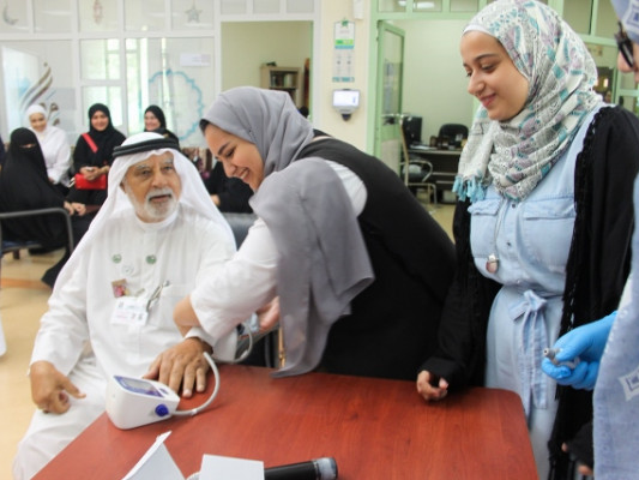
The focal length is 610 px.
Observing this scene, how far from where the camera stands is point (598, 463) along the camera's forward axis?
82cm

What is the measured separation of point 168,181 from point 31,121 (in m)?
5.30

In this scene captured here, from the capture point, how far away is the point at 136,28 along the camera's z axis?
6944 millimetres

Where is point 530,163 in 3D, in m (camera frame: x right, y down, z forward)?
(0.47, -0.17, 1.33)

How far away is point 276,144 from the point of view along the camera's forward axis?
5.07 ft

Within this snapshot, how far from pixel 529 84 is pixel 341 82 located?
5245mm

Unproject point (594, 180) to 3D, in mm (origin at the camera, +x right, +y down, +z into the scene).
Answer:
(552, -119, 1214)

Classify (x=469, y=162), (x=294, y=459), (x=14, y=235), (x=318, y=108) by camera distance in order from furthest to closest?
(x=318, y=108)
(x=14, y=235)
(x=469, y=162)
(x=294, y=459)

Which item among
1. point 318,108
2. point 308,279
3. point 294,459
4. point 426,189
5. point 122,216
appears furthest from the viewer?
point 426,189

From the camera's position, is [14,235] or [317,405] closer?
[317,405]

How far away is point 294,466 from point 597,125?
894mm

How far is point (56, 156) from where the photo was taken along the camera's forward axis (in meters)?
6.54

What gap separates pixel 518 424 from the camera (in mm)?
1188

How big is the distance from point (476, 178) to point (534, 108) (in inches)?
8.6

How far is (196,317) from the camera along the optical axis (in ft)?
4.74

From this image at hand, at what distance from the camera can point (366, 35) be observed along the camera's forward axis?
6.28 metres

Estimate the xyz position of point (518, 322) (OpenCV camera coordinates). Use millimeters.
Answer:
(452, 187, 1374)

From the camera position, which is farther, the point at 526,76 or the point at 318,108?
the point at 318,108

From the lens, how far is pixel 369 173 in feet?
4.38

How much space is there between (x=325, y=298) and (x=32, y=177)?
411cm

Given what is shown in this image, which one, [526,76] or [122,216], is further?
[122,216]

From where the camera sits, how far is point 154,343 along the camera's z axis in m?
1.97

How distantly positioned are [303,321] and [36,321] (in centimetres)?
350
